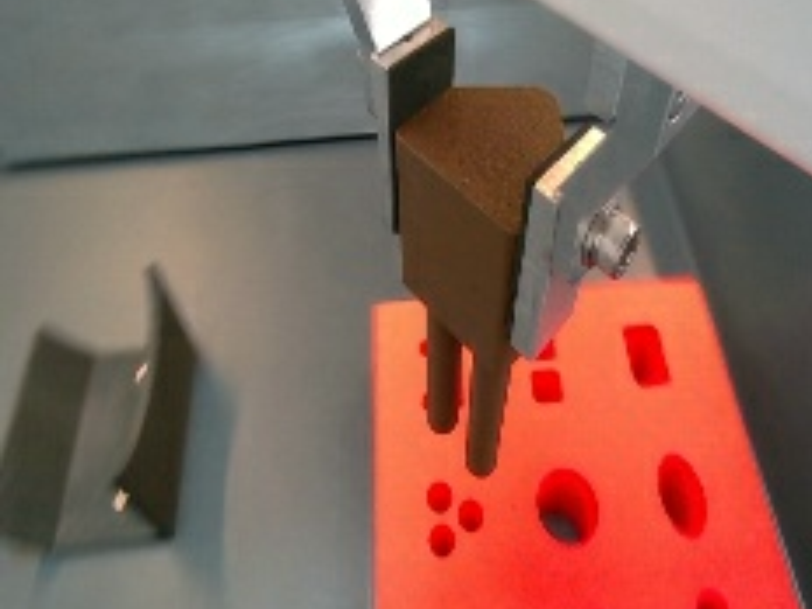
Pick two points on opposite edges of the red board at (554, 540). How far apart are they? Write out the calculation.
Actual span ≈ 22.8 cm
Edge pixels: (375, 556), (773, 522)
Span in pixels = sqrt((773 - 375)^2 + (556 - 522)^2) = 399 px
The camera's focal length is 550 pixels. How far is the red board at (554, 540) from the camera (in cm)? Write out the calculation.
Depth = focal length * actual span / span in pixels = 550 * 22.8 / 399 = 31.4 cm
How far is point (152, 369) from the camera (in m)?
0.35
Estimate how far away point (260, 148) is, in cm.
52.1
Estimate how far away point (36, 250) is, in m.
0.47
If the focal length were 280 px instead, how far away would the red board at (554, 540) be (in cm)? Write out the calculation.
Depth = focal length * actual span / span in pixels = 280 * 22.8 / 399 = 16.0 cm
